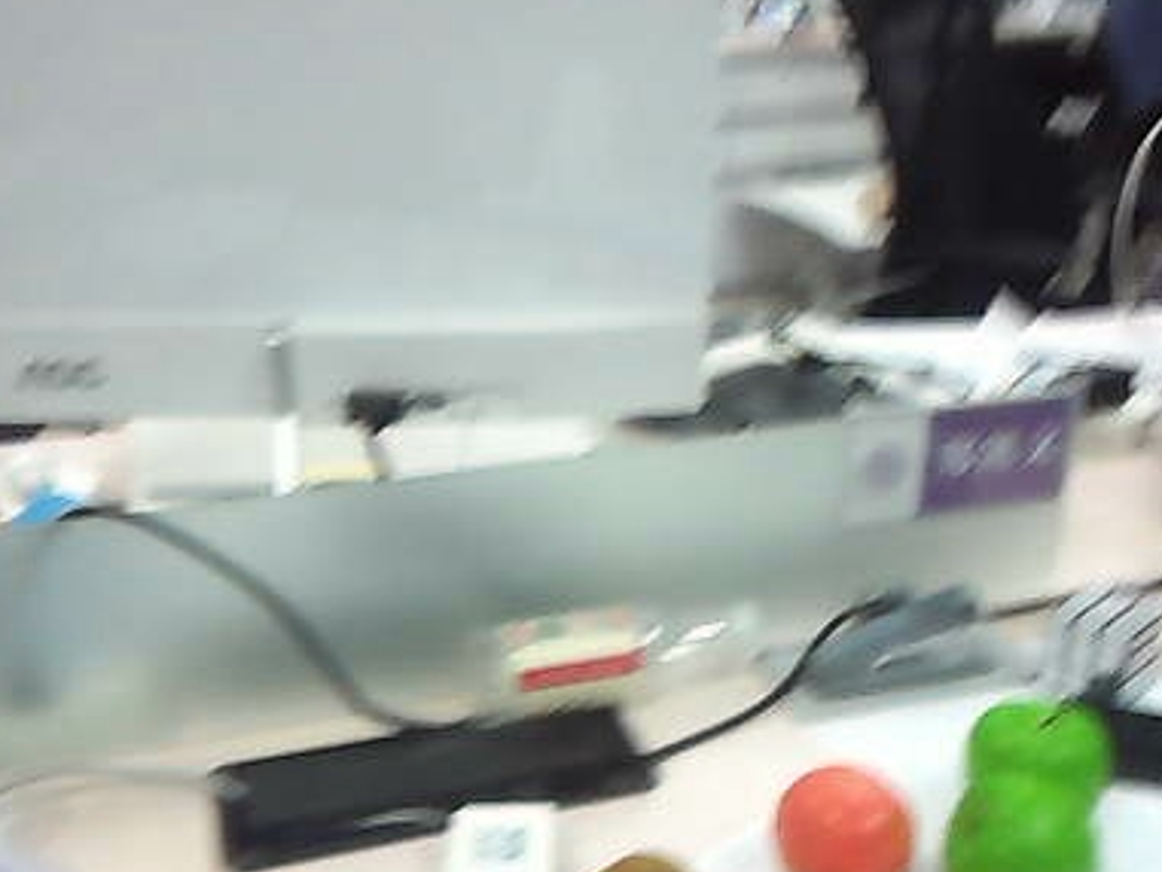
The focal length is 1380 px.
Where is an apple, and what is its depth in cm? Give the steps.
Location: (1020, 855)
Opposite edges: (950, 841), (1097, 865)
Apparent size = √((1097 - 950)² + (865 - 841)²) = 149 px
Actual size ≈ 7.3 cm
Distance = focal length × actual size / apparent size = 1380 × 7.3 / 149 = 67.6 cm
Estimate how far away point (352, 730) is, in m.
0.918
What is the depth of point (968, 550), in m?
1.027
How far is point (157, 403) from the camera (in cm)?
101.7
